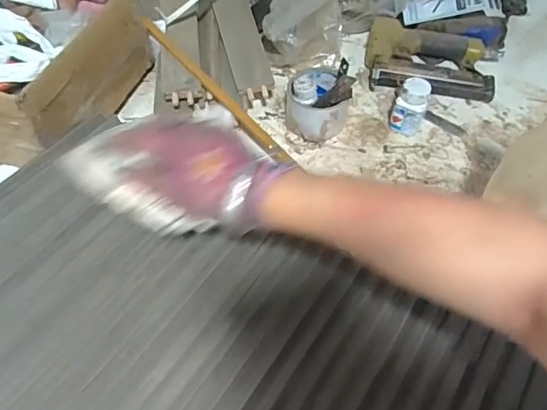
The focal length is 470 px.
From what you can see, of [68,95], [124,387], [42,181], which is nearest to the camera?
[124,387]

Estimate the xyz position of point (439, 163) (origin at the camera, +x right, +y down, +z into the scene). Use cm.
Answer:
(22.3, -5.5, 61.7)

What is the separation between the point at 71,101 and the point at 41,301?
24.5cm

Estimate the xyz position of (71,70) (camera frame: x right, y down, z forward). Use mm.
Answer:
(-228, -152, 547)

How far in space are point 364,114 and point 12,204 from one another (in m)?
0.460

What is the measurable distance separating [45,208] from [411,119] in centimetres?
45.5

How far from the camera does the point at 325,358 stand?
1.280 ft

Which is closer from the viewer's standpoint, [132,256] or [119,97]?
[132,256]

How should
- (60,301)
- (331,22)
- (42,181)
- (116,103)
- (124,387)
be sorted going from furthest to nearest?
(331,22), (116,103), (42,181), (60,301), (124,387)

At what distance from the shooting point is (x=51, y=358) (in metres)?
0.397

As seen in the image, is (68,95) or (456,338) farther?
(68,95)

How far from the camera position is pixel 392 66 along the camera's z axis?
701 mm

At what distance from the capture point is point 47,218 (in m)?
0.475

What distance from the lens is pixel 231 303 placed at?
0.422 m

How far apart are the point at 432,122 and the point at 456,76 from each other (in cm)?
8.5

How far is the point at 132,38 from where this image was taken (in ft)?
2.106

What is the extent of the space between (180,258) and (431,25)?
57.9 cm

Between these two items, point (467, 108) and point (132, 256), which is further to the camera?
point (467, 108)

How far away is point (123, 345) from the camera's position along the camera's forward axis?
0.402 meters

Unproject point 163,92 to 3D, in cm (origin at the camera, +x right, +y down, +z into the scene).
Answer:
(-15.1, -15.4, 65.5)

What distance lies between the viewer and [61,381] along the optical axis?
1.266 ft

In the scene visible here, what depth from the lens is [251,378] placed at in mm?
385

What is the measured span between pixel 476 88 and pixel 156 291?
0.516 m
